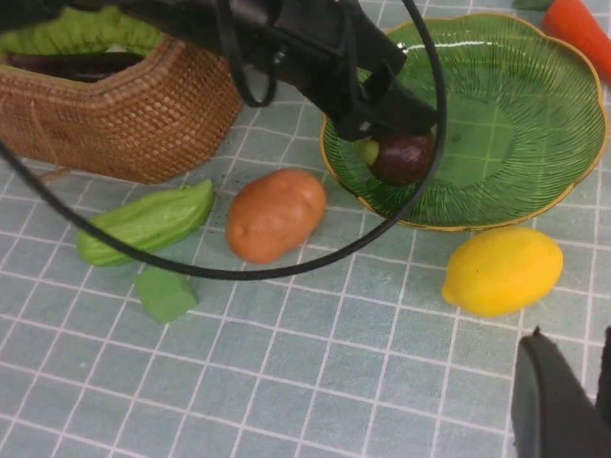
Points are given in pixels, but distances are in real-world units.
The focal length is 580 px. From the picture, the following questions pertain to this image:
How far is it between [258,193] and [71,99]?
0.171 meters

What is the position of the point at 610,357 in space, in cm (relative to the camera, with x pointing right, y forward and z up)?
(5.4, 9.9, -2.3)

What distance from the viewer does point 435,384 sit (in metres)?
0.427

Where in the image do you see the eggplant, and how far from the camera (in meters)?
(72, 63), 0.607 meters

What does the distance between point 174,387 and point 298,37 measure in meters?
0.291

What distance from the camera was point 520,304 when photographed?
403 millimetres

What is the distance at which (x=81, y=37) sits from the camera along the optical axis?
0.660 m

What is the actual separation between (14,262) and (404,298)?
376mm

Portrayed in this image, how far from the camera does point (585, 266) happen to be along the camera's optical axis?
44.5 cm

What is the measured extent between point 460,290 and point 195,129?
29.0 centimetres

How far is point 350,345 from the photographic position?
1.503ft

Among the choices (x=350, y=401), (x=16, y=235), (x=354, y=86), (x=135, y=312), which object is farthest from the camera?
(x=16, y=235)

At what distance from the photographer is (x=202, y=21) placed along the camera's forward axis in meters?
0.336

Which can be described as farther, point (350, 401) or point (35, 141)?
point (35, 141)

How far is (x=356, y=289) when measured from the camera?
0.482m

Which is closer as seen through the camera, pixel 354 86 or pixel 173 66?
pixel 354 86

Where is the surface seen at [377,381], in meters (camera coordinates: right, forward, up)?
(0.055, 0.438, -0.118)

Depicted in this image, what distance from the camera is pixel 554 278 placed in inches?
15.89

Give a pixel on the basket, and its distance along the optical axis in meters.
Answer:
(123, 121), 0.503 meters
